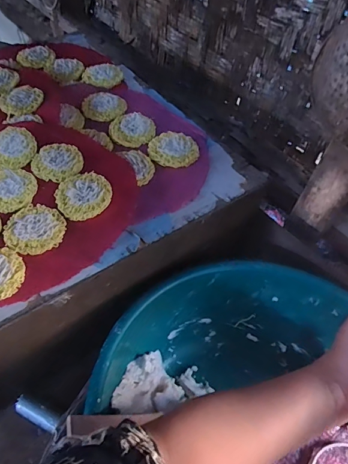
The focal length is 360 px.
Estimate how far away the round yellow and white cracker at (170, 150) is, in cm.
58.9
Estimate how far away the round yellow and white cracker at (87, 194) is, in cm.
51.4
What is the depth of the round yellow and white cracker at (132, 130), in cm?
61.4
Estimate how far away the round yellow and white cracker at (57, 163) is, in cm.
55.3
